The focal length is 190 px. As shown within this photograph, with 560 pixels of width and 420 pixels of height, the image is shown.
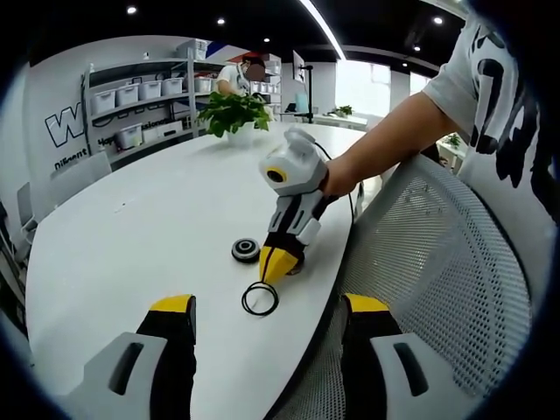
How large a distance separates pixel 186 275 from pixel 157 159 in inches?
33.89

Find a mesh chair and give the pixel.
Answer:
(438, 262)

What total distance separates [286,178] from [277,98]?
491.4 centimetres

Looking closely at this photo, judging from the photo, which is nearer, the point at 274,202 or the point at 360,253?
the point at 360,253

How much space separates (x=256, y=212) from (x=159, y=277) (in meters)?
0.23

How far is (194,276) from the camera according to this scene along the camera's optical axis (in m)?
0.25

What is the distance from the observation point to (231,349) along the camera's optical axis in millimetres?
160

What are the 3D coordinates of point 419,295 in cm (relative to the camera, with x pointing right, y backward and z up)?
(14.4, -12.9, -8.3)

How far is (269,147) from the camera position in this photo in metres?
0.86

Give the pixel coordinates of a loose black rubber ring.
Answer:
[260,300]

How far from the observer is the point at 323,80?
4.37m

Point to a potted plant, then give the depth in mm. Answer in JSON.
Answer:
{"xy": [231, 111], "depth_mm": 769}

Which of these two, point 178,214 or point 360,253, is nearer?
point 360,253

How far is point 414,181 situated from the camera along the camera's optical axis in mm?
223

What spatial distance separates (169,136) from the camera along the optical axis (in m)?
2.00

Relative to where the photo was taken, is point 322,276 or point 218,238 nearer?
point 322,276

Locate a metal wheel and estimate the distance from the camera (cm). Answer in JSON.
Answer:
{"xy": [247, 250], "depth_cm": 26.8}

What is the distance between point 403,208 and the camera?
234mm

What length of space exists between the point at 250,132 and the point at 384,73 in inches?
210.68

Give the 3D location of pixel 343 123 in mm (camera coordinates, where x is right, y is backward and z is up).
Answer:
(1274, -3031, 1656)

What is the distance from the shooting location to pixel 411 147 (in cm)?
22.4
